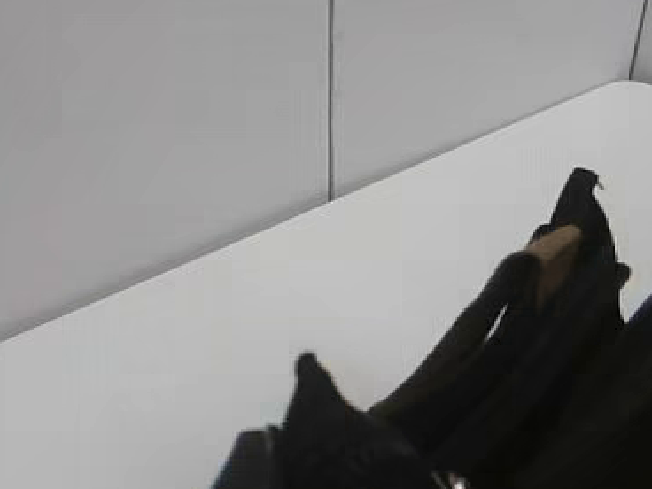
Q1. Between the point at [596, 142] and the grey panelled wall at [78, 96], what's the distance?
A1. 41.1 centimetres

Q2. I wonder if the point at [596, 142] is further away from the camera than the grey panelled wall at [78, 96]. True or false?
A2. true

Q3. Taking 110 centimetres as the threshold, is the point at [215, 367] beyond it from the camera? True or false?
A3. false

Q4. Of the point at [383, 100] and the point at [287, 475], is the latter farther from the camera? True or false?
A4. false

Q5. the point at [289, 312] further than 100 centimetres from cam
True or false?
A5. false

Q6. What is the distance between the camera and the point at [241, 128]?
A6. 59.1 centimetres

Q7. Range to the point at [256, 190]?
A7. 61.9 centimetres

